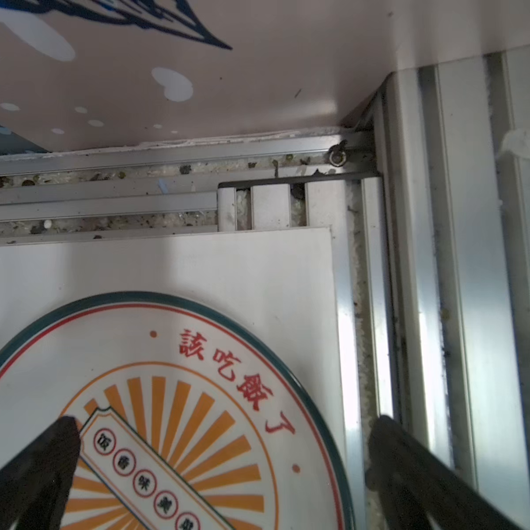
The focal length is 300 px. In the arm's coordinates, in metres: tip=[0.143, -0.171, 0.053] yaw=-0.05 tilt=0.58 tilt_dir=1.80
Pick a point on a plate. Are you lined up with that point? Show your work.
Plate: pixel (210, 446)
Where the gripper would land: (237, 388)
Gap right in the picture ≈ -0.013 m
Gap up in the picture ≈ -0.025 m
Picture right, in the arm's axes = (cos(yaw), sin(yaw)) = (cos(-0.05), sin(-0.05)) = (0.999, -0.050)
Picture up, in the arm's axes = (-sin(yaw), cos(yaw)) = (0.050, 0.999)
Move = gap right × picture right + gap up × picture up = -0.013 × (0.999, -0.050) + (-0.025) × (0.050, 0.999) = (-0.014, -0.024) m
Goal = tip + move = (0.143, -0.171) + (-0.014, -0.024) = (0.129, -0.195) m
Distance to move = √((-0.014)² + (-0.024)²) = 0.028 m
Lined up (within 0.02 m)? 0.028 ≥ 0.02, so no
